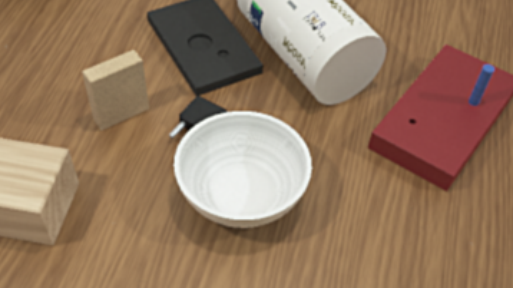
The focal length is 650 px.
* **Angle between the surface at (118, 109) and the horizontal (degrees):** 90
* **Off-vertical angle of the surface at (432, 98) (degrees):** 90
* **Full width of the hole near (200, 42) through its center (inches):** 1
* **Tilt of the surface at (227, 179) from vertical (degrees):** 90
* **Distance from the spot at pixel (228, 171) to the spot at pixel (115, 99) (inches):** 4
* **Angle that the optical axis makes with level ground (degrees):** 50
